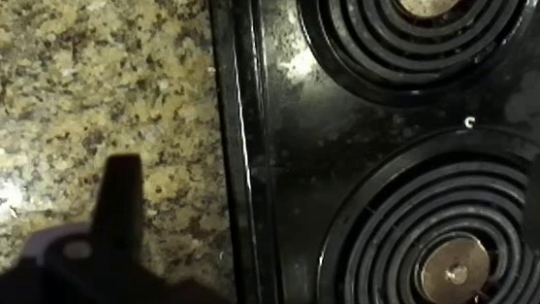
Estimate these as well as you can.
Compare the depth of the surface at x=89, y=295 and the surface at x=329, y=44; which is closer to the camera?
The surface at x=89, y=295

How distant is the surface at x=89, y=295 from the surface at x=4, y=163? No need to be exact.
47 centimeters

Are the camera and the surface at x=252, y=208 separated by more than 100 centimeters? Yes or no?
No

